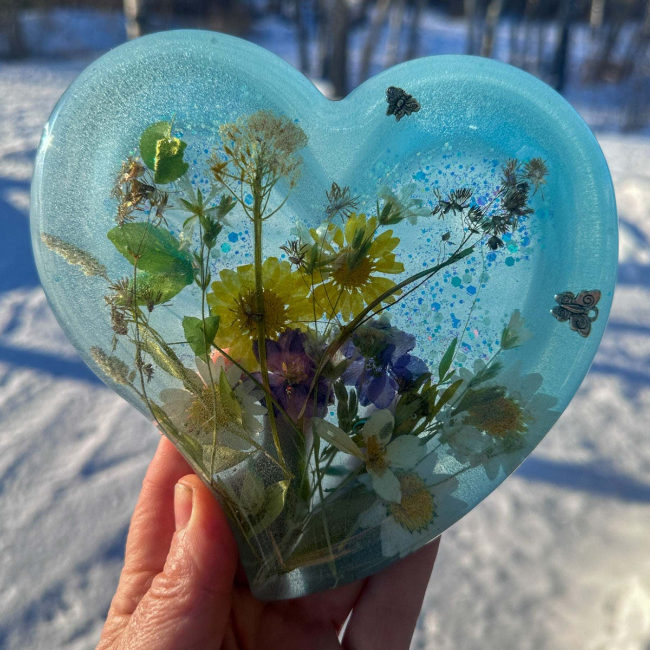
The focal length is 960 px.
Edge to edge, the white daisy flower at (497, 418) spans 3.0 centimetres.
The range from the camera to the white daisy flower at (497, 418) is 24.8 centimetres.
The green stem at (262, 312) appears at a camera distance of 24.0 centimetres.
